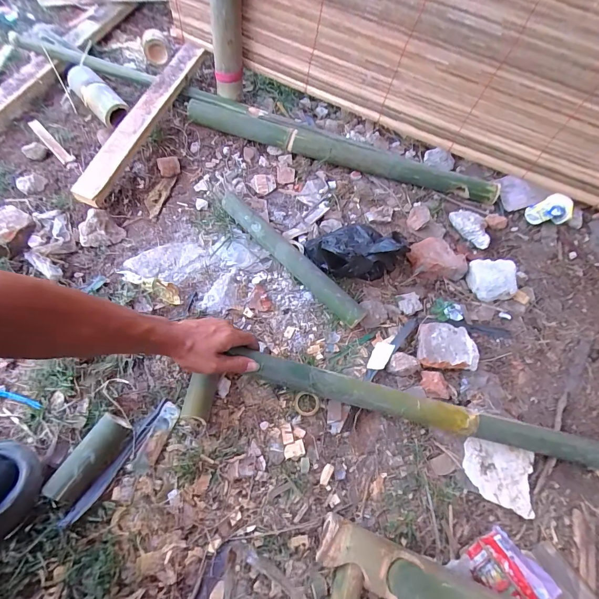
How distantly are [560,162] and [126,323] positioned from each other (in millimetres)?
900

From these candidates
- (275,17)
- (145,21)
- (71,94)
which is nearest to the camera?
(275,17)

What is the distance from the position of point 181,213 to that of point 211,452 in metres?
0.500

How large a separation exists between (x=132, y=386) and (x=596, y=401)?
2.669 feet

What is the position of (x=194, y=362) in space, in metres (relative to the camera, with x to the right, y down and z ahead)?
(-0.142, 0.085, 0.462)

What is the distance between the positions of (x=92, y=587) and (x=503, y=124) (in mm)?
1044

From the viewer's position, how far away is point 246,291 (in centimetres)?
66.9

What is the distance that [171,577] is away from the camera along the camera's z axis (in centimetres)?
44.6

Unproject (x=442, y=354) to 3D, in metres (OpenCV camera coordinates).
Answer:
(0.254, 0.098, 0.608)

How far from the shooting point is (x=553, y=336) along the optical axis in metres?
0.679

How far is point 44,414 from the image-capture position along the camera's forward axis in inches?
19.85

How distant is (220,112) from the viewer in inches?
32.28

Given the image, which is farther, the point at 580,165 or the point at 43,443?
the point at 580,165

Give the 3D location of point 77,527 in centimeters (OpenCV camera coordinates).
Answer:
(-29.1, 29.8, 44.7)

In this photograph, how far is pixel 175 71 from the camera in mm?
789

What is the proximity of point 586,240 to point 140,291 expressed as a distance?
1.002 m

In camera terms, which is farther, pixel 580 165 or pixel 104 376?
pixel 580 165

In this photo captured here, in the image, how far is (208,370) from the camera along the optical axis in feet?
1.540

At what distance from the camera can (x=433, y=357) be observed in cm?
60.6

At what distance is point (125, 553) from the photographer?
45.2cm

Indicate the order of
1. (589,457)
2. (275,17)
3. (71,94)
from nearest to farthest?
(589,457)
(275,17)
(71,94)

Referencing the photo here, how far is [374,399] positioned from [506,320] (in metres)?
0.369

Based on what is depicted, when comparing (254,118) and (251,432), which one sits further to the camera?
(254,118)
